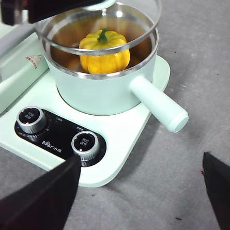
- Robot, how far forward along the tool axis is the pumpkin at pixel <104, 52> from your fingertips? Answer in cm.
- 18.6 centimetres
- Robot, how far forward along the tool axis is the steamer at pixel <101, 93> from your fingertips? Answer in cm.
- 18.0 centimetres
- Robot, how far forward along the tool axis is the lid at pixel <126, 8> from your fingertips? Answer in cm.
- 26.8 centimetres
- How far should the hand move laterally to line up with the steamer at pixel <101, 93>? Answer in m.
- left: 0.052 metres
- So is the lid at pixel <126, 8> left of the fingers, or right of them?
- left
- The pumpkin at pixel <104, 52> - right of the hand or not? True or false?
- false
